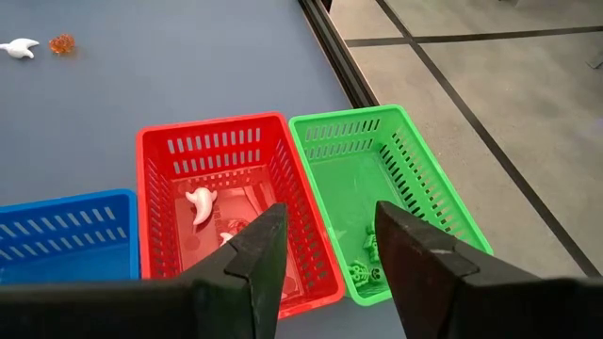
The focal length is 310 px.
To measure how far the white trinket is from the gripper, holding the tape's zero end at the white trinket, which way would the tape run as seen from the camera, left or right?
right
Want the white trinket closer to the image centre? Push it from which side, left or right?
left
